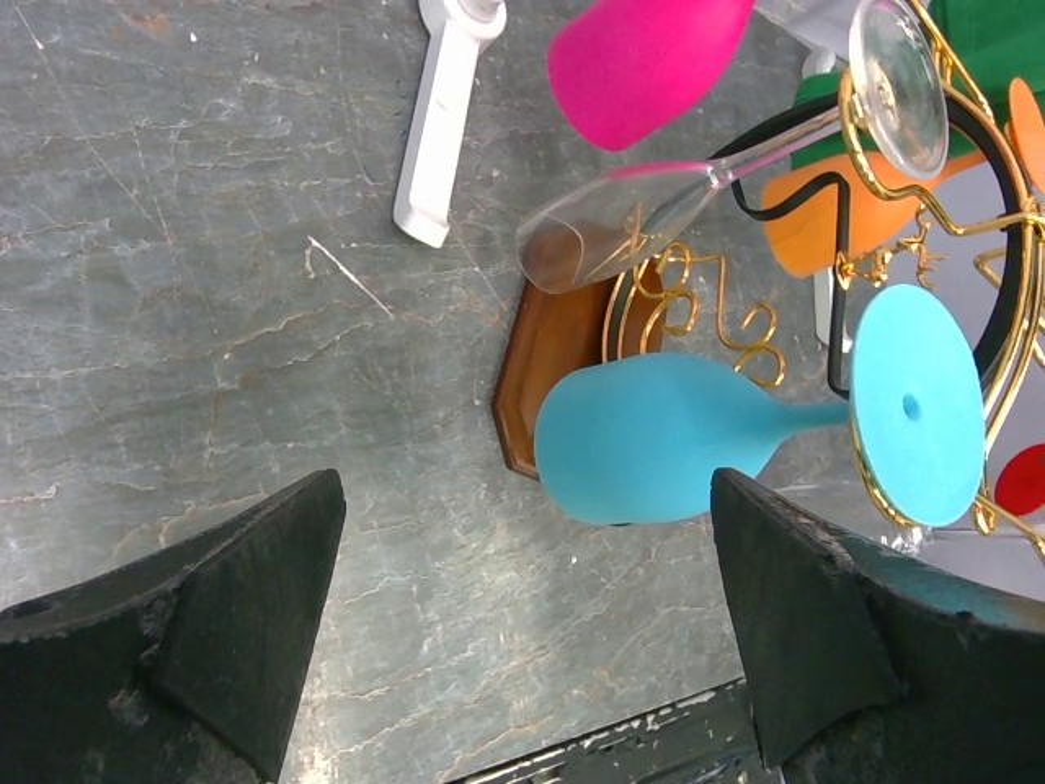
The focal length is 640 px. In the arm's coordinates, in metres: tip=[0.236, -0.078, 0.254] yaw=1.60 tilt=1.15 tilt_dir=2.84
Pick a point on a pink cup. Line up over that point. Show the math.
Pink cup: pixel (632, 61)
Spot straight below the gripper: (263, 488)
Offset right in the picture ≈ 0.140 m
Offset up in the picture ≈ 0.225 m
Picture right, in the arm's axes = (cos(yaw), sin(yaw)) = (cos(1.60), sin(1.60)) = (-0.029, 1.000)
Picture up, in the arm's axes = (-sin(yaw), cos(yaw)) = (-1.000, -0.029)
Move = offset right · picture right + offset up · picture up = 0.140 · (-0.029, 1.000) + 0.225 · (-1.000, -0.029) = (-0.229, 0.133) m
Target = tip + move = (0.236, -0.078) + (-0.229, 0.133) = (0.007, 0.055) m
Distance to move = √((-0.229)² + 0.133²) = 0.265 m
Lined up before the move (within 0.02 m)? 0.265 ≥ 0.02, so no
